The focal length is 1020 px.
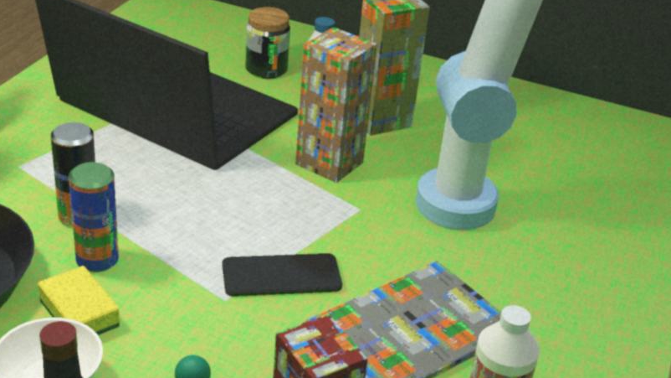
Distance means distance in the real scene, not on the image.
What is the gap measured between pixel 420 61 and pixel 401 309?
460 millimetres

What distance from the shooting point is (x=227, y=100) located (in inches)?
63.16

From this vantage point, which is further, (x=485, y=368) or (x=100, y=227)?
(x=100, y=227)

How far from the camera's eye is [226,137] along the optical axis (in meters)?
1.51

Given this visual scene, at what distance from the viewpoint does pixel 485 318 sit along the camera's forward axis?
4.041 feet

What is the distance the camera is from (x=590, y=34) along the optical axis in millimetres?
1680

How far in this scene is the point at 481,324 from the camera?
1.22 m

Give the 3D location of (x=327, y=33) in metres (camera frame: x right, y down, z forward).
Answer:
(-0.011, -0.216, 1.412)

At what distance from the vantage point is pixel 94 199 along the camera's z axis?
46.92 inches

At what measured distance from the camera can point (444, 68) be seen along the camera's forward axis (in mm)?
1346

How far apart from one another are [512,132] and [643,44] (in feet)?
0.87

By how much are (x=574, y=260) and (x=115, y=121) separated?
0.70 m

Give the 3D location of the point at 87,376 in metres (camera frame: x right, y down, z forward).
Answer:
(-0.259, 0.196, 1.060)

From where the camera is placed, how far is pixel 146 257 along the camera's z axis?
1.29 meters

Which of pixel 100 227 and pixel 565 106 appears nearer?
pixel 100 227

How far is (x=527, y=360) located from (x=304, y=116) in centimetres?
53.8
